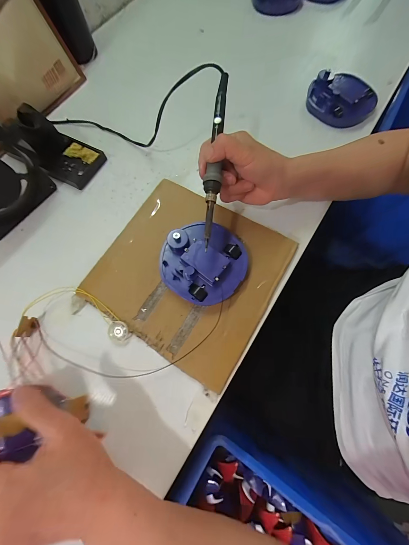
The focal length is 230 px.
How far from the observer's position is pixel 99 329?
0.295 meters

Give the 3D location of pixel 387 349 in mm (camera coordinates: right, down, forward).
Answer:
(193, 81, 242)

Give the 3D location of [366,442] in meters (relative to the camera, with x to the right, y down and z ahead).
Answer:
(0.200, 0.210, 0.284)

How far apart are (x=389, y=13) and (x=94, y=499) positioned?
37.53 inches

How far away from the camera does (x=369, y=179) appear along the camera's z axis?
309 millimetres

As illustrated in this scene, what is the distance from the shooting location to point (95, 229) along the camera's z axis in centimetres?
34.2

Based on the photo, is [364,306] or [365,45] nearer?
[364,306]

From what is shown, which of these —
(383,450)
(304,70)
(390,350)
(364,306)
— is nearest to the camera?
(390,350)

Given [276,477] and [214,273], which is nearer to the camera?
[214,273]

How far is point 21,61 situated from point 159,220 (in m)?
0.336

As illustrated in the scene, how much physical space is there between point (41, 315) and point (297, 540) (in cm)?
64.0

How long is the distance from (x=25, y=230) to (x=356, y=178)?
474 mm

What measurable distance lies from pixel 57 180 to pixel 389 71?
76.5 centimetres

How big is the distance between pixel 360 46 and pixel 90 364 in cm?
79.4

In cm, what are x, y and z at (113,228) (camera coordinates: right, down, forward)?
(-13.6, -6.6, 34.2)

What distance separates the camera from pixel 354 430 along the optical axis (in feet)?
0.972

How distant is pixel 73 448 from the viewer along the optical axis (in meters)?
0.193

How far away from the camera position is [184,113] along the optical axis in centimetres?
32.9

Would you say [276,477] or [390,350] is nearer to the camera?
[390,350]

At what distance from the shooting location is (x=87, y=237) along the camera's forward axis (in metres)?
0.342

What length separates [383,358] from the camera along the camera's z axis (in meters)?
0.239

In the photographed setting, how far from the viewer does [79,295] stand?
0.989ft

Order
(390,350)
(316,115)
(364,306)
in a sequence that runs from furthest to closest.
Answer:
(316,115), (364,306), (390,350)
